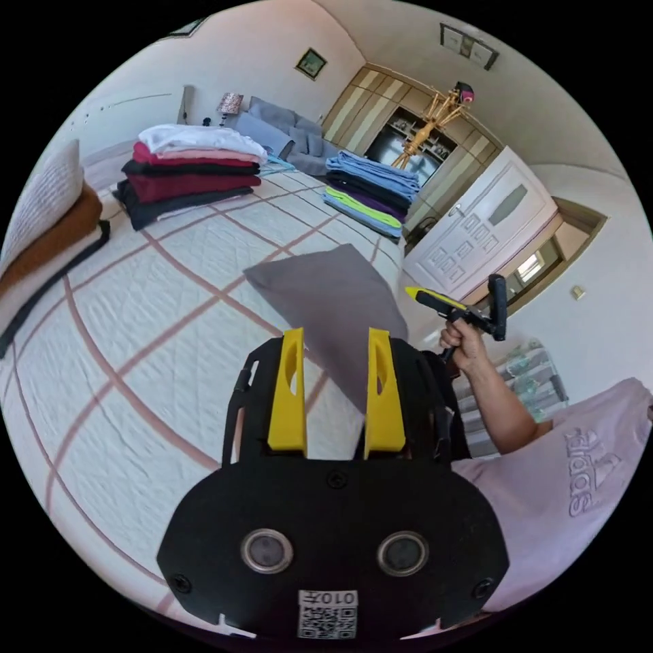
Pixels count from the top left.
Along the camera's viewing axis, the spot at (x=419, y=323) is 175.9 cm out.
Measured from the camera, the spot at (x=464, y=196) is 140.0 cm away.
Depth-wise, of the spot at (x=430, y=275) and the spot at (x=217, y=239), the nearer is the spot at (x=217, y=239).
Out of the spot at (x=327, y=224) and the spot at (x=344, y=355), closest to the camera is the spot at (x=344, y=355).
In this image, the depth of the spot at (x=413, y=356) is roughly 9.6 cm.
